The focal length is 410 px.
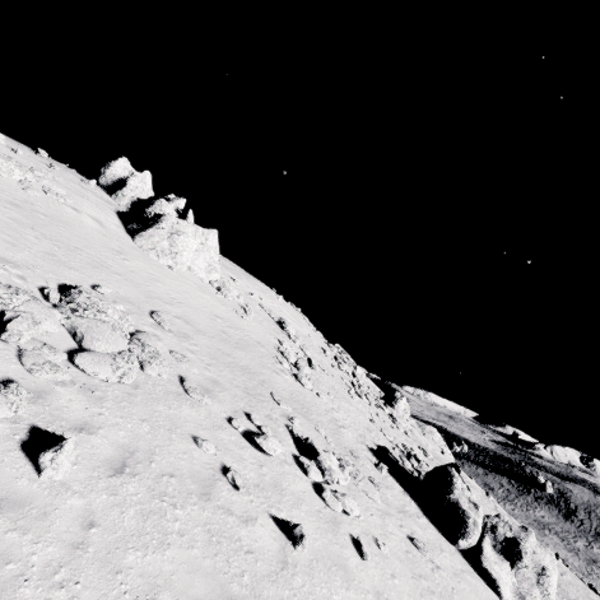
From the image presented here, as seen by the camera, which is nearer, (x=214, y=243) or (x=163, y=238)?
(x=163, y=238)

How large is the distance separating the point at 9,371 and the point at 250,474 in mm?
6349

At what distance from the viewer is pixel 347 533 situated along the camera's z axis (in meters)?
12.7

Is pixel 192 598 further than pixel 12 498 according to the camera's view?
Yes

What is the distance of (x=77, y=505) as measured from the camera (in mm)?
7194

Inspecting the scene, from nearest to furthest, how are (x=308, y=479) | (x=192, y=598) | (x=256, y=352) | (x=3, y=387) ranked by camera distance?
(x=192, y=598), (x=3, y=387), (x=308, y=479), (x=256, y=352)

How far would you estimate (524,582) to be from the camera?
18028 millimetres

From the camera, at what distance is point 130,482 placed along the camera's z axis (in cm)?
836

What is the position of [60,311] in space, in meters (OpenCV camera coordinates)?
(-6.56, 0.26, 11.30)

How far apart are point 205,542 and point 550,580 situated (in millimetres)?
17095

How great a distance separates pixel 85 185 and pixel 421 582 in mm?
25061

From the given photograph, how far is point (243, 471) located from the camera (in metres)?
11.4

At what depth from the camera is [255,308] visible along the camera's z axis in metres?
28.9

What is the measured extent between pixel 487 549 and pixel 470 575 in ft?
6.67

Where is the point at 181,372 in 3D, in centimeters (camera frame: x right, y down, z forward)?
(-382, 226, 1349)

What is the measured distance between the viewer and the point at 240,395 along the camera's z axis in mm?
15346

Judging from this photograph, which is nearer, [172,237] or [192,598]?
[192,598]

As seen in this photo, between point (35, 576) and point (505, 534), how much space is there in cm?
1949

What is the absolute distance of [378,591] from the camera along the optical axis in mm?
11373

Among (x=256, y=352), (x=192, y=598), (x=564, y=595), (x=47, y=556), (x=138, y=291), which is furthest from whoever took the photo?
(x=564, y=595)

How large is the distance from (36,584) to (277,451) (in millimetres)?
7912

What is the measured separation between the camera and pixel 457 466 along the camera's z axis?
21.7 meters

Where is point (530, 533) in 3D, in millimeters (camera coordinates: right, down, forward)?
(10424, 10389, 19619)
